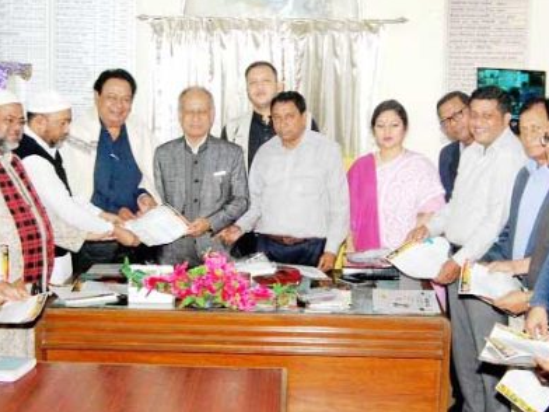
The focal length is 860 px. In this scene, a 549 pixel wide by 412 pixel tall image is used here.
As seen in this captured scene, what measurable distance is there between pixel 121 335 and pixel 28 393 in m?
0.92

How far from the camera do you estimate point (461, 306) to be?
4.45m

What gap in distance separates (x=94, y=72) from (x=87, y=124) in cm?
40

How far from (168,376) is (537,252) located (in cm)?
171

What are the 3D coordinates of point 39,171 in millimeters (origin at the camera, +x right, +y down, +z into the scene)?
(-1213, -178, 4446)

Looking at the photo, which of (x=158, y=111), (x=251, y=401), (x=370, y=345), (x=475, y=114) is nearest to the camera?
(x=251, y=401)

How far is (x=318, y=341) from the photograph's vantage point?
3.86 metres

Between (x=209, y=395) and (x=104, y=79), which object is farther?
(x=104, y=79)

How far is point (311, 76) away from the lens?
659cm

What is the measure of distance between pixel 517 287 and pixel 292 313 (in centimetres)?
101

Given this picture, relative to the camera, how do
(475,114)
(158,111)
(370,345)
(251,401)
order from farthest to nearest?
(158,111) → (475,114) → (370,345) → (251,401)

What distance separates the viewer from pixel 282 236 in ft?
16.2

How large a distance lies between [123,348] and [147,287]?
0.29m

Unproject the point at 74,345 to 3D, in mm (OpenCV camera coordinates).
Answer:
(-898, 627, 3880)

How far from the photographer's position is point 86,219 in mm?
4582

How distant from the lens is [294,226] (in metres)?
4.93

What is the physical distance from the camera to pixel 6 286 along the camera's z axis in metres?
3.61

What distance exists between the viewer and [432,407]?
3944 millimetres

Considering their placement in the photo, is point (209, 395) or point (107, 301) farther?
point (107, 301)

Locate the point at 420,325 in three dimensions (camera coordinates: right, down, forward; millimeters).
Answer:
(653, 534, 3835)

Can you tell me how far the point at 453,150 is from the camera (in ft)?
19.0

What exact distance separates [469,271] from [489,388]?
0.93 metres

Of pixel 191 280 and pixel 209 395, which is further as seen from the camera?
pixel 191 280
